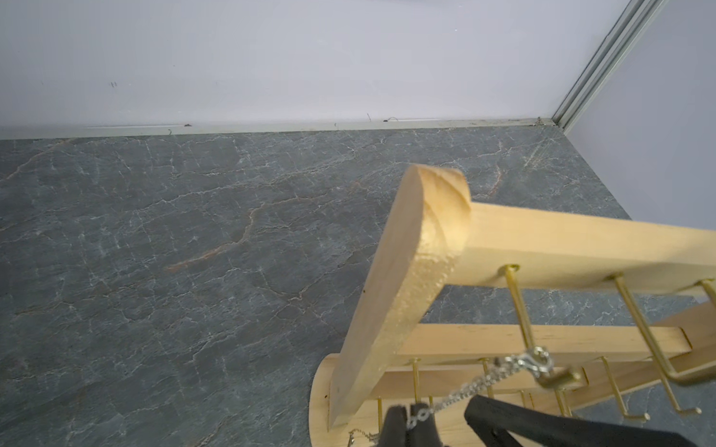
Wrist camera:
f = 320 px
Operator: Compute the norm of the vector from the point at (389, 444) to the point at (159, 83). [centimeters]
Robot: 50.8 cm
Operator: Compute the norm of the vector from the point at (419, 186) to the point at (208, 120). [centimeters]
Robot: 49.5 cm
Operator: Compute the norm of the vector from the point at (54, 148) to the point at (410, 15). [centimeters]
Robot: 46.5 cm
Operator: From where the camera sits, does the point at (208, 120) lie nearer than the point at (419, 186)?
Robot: no
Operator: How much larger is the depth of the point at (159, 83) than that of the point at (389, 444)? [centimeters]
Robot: 38.3 cm
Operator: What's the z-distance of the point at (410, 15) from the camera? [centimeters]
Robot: 46.3 cm
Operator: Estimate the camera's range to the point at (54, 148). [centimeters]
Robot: 42.7 cm
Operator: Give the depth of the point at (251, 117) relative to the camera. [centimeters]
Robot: 51.3 cm
